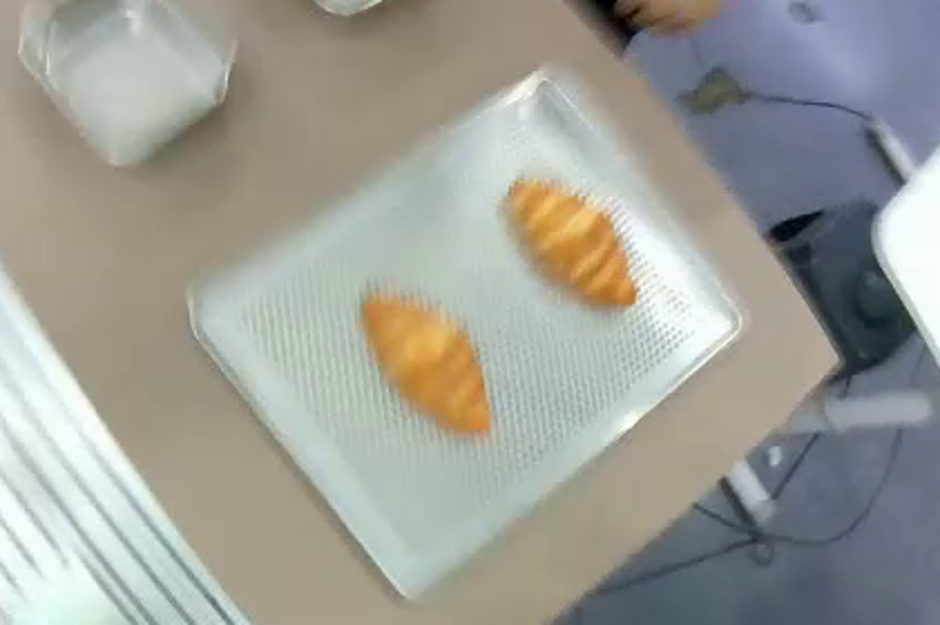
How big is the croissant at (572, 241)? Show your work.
True size ≈ 12.6 cm
Edge pixels: (507, 202), (633, 279)
Size in pixels = √((633 − 507)² + (279 − 202)²) = 148 px
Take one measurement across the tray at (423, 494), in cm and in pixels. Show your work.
True size ≈ 30.0 cm
Edge pixels: (367, 186), (583, 462)
Size in pixels = √((583 − 367)² + (462 − 186)²) = 350 px
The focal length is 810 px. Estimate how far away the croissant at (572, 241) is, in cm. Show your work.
Distance = focal length × true size / size in pixels = 810 × 12.6 / 148 = 69.0 cm
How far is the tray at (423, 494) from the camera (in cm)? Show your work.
Distance = focal length × true size / size in pixels = 810 × 30.0 / 350 = 69.4 cm
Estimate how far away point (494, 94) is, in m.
0.70
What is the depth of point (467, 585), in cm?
66.7
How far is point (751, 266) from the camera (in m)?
0.74
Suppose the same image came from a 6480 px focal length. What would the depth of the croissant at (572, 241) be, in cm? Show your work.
Distance = focal length × true size / size in pixels = 6480 × 12.6 / 148 = 551.7 cm
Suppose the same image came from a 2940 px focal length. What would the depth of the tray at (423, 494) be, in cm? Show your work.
Distance = focal length × true size / size in pixels = 2940 × 30.0 / 350 = 252.0 cm
